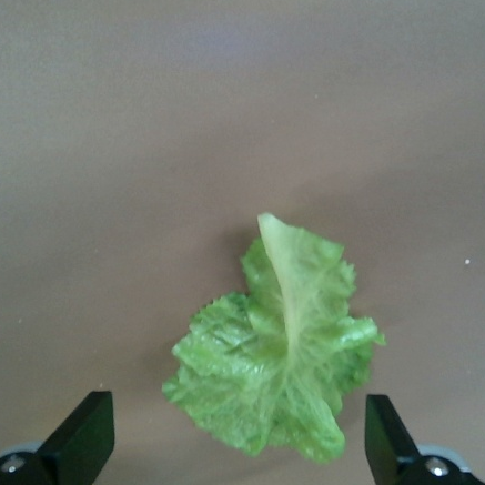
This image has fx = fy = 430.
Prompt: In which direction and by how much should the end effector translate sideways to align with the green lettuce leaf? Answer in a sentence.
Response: With respect to the gripper tips, the lateral displacement of the green lettuce leaf is 1.2 centimetres right.

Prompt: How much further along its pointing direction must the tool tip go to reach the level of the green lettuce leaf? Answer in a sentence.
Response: Ignoring sideways offset, the green lettuce leaf is ahead of the fingertips along the gripper's axis by 6.3 centimetres.

